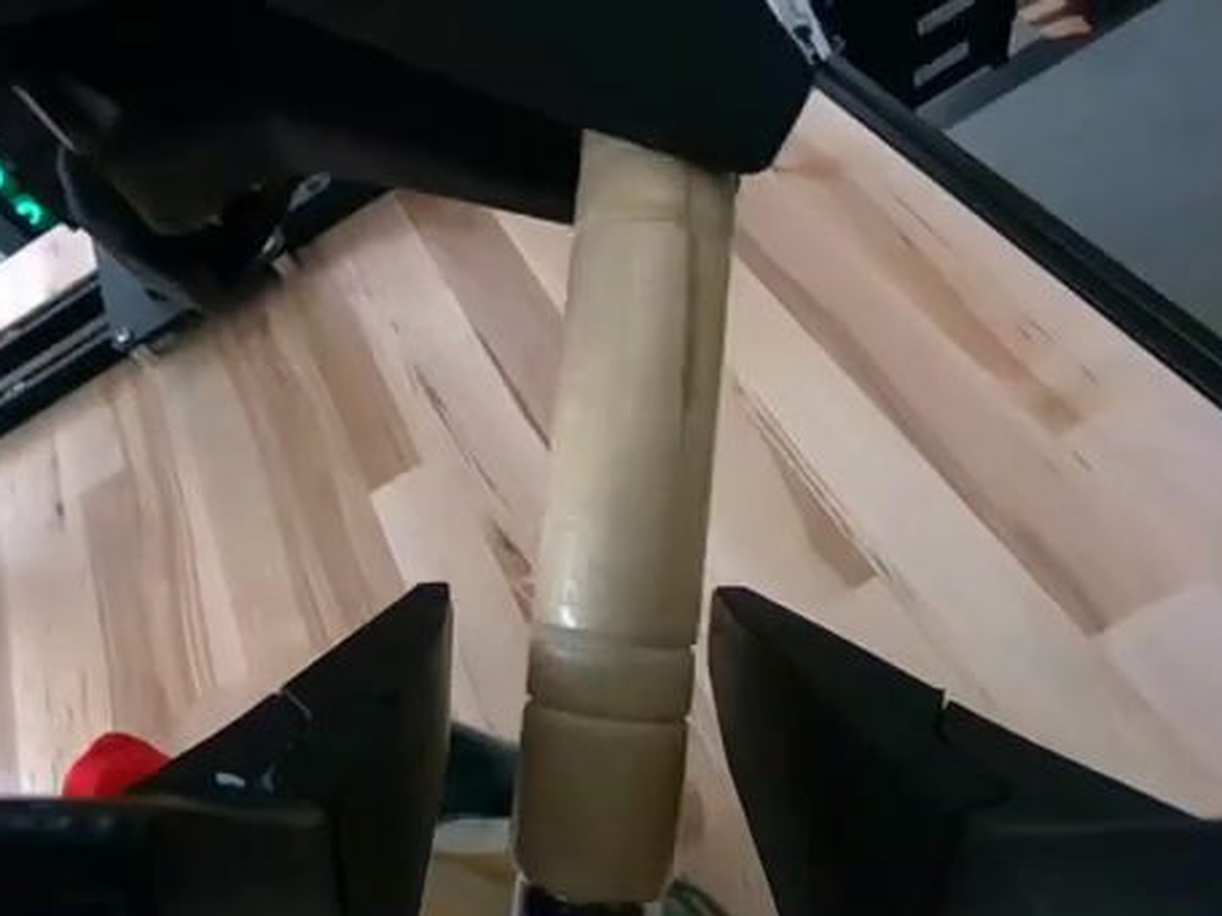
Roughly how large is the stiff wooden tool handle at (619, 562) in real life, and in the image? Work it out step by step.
True span ≈ 7.2 cm
Edges: (591, 900), (655, 153)
Apparent span = √((655 − 591)² + (900 − 153)²) = 750 px
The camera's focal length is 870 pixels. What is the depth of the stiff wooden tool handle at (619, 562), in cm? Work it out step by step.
Depth = focal length × true span / apparent span = 870 × 7.2 / 750 = 8.4 cm
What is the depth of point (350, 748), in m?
0.066
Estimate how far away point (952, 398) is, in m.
0.361
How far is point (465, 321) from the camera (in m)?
0.478
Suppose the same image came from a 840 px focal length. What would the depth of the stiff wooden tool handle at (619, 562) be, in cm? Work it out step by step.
Depth = focal length × true span / apparent span = 840 × 7.2 / 750 = 8.1 cm
